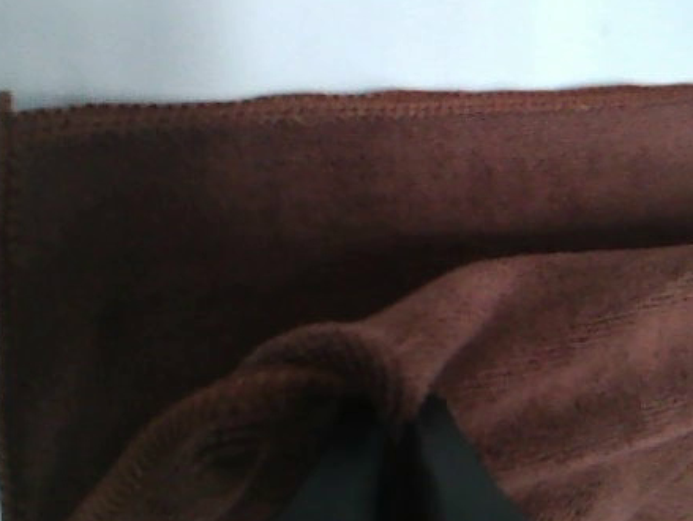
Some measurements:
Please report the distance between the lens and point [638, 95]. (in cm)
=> 19.9
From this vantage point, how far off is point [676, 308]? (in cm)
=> 18.0
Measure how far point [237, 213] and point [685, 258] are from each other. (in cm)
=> 10.7
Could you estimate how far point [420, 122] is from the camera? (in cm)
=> 17.2
